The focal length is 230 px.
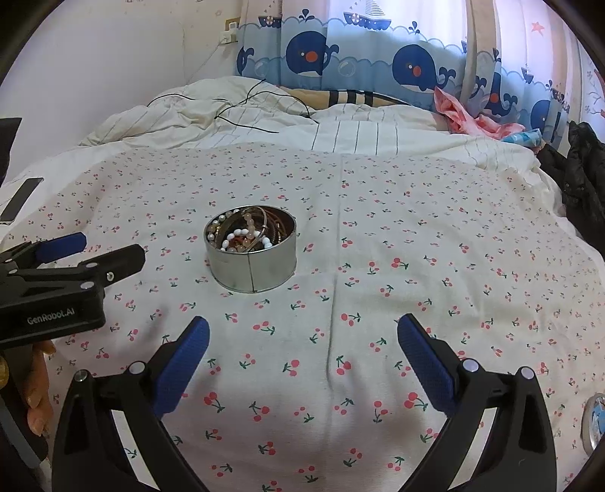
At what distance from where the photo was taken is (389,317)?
0.618ft

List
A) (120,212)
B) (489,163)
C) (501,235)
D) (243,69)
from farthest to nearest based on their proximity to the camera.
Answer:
(243,69) → (489,163) → (120,212) → (501,235)

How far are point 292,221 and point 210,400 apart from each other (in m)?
0.190

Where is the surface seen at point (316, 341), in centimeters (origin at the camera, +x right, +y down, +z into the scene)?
(1.0, 7.0, 17.6)

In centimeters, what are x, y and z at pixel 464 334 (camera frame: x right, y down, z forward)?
(15.4, 7.8, 17.5)

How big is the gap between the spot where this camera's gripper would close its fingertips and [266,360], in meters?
0.069

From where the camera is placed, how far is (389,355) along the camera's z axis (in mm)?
162

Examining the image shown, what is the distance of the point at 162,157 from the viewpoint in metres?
0.524

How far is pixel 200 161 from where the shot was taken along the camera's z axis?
0.486m

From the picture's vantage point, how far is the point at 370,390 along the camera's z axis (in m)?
0.142

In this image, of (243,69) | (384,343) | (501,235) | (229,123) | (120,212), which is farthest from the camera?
(243,69)

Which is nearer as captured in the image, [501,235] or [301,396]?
[301,396]

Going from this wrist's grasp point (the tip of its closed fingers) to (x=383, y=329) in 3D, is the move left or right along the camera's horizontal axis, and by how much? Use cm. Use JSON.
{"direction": "right", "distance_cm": 6.6}

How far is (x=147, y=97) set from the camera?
59.3 cm

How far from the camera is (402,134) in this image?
545 mm

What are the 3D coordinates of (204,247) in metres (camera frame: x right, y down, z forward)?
(-0.123, -0.008, 0.268)

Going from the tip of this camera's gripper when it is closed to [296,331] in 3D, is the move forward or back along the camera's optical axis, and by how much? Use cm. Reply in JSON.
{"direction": "forward", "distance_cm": 5.4}

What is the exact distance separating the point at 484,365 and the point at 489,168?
1.962 feet

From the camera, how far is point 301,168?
42.6 cm

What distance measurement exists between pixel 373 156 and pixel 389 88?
638mm

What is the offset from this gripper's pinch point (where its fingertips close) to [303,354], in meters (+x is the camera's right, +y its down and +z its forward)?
(-0.001, 0.042, 0.041)

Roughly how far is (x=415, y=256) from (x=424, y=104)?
976 millimetres

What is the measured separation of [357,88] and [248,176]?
780mm

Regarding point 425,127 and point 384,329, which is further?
point 425,127

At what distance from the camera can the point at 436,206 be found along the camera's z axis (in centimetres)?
32.4

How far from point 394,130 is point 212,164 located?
1.605 feet
